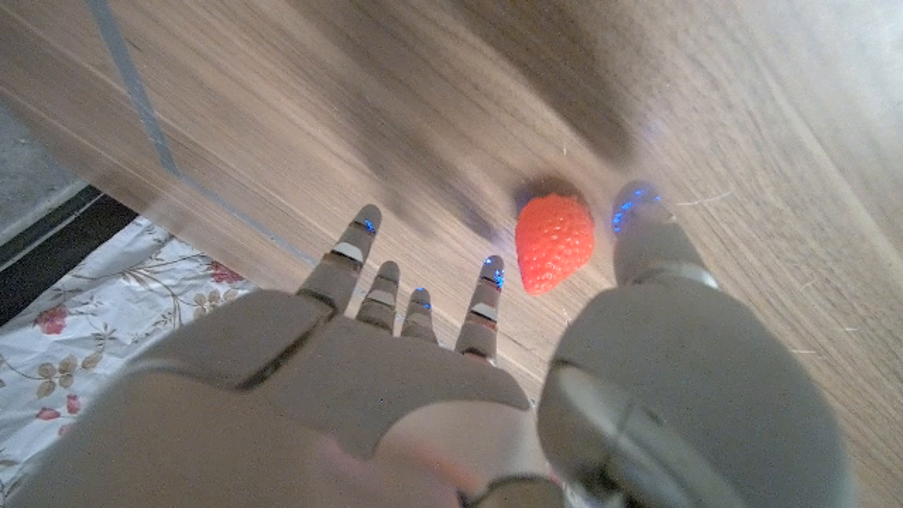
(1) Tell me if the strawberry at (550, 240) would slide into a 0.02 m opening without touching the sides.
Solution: no
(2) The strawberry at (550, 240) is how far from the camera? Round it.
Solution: 0.14 m
